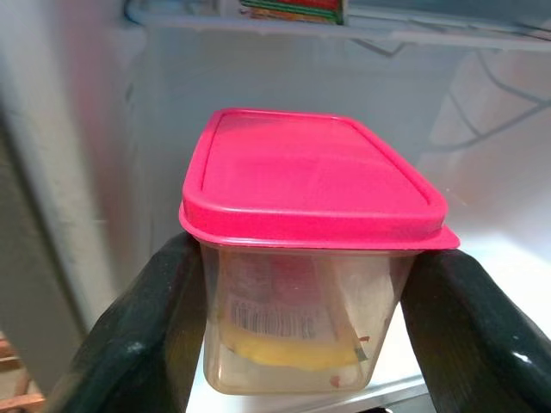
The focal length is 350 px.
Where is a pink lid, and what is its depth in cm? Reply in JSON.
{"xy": [289, 180], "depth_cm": 9.5}
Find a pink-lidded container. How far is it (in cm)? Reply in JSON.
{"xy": [311, 218], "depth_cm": 7.7}
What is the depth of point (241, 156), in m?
0.111
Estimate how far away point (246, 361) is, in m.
0.110
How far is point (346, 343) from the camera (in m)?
0.107
